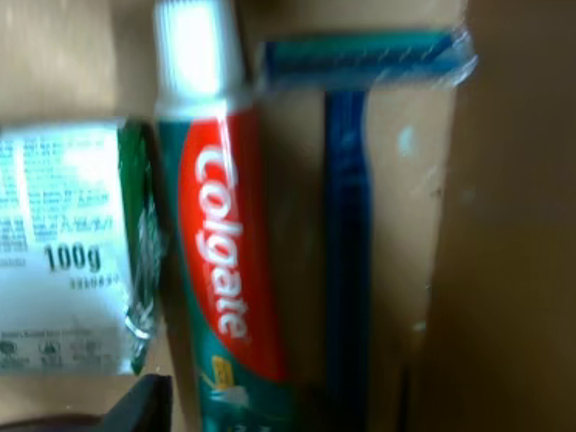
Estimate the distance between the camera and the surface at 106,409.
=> Seen from the camera, the surface at 106,409 lies at a depth of 144 mm.
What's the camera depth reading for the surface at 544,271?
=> The range from the camera to the surface at 544,271 is 98 mm.
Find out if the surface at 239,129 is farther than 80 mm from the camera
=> Yes.
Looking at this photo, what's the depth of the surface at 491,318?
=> The distance from the camera to the surface at 491,318 is 116 mm.
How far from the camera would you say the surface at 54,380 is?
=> Along the camera's viewing axis, the surface at 54,380 is 137 mm out.
